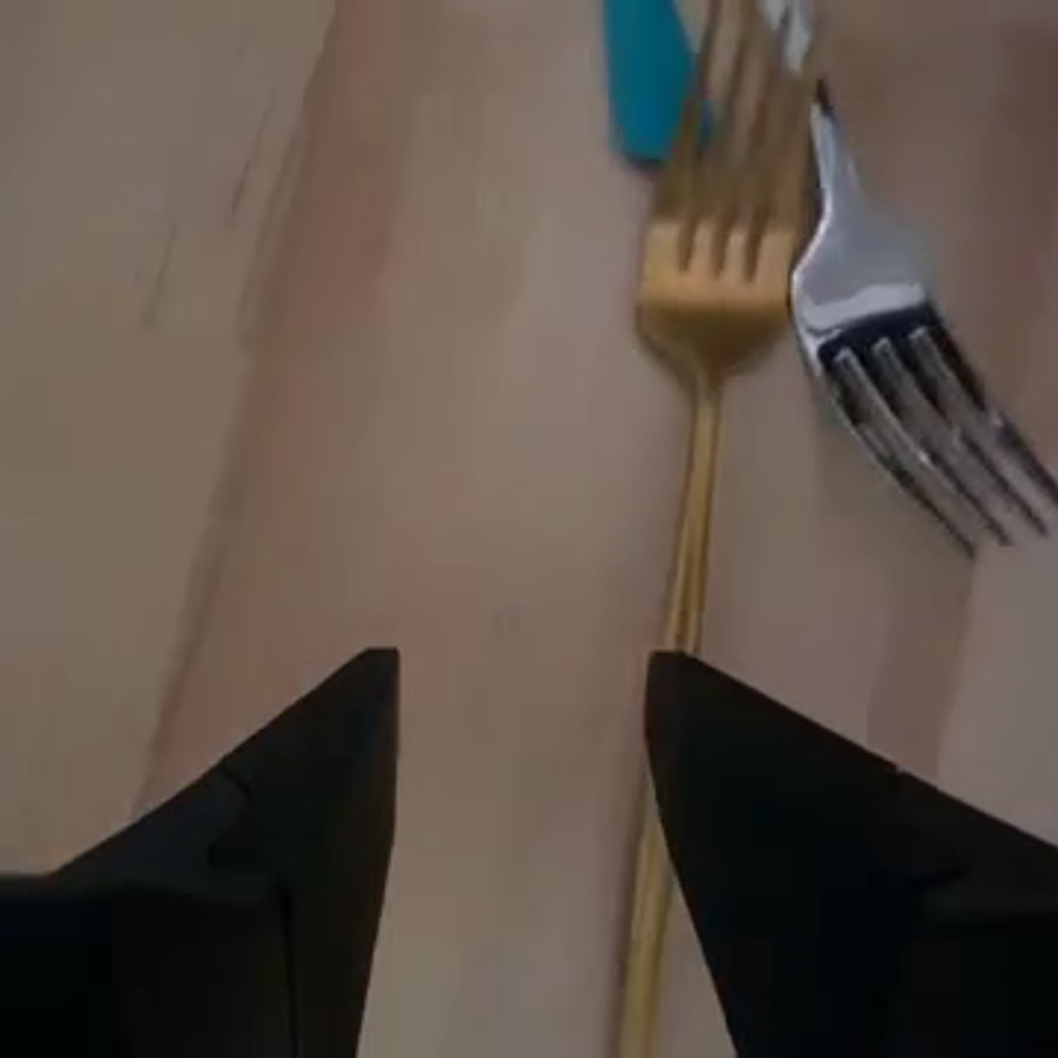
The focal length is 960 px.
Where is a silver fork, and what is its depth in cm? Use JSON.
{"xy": [897, 380], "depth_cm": 17.1}
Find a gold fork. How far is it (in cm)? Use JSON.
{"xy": [727, 230], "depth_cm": 17.3}
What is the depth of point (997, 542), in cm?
17.1
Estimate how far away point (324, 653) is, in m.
0.17
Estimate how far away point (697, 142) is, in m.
0.17
